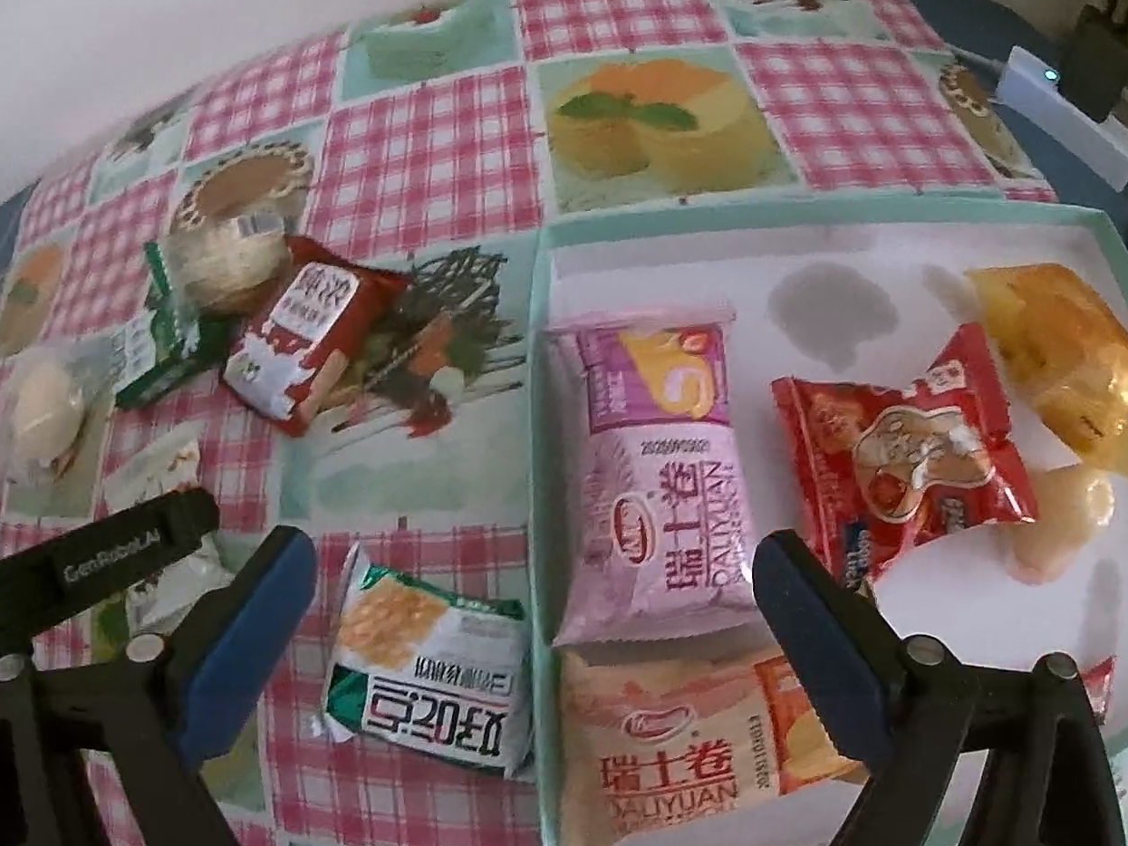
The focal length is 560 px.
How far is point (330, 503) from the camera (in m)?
0.201
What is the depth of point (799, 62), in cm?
26.1
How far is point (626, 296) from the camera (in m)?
0.212
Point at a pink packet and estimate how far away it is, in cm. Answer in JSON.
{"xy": [663, 540], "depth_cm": 13.8}
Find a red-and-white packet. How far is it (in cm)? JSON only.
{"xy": [295, 348], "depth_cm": 20.5}
